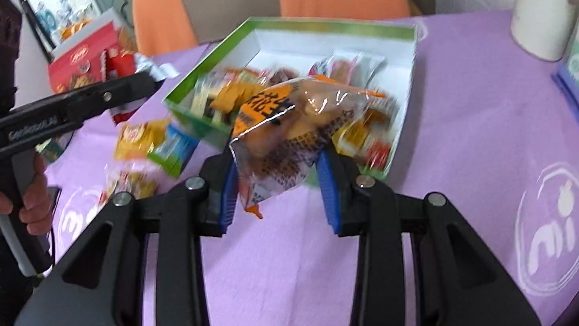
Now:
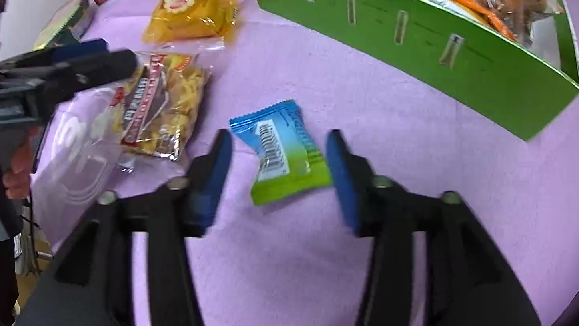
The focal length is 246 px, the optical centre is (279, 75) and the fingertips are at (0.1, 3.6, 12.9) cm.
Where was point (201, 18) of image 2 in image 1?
[148, 146]
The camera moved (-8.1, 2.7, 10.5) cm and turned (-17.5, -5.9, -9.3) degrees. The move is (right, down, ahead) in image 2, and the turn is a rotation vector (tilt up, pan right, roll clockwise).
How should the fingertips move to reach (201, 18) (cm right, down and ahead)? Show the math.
In image 1: (148, 146)
Lens distortion: too large to triangulate
Estimated depth ~ 20.6 cm
Right of the camera ~ -6.9 cm
Down from the camera ~ -5.0 cm
From the fingertips = (right, down, depth) - fingertips = (-6.9, -5.0, 20.6) - (0.1, 3.6, 12.9) = (-7.0, -8.6, 7.7) cm
Would closing now pinch that exact spot? no
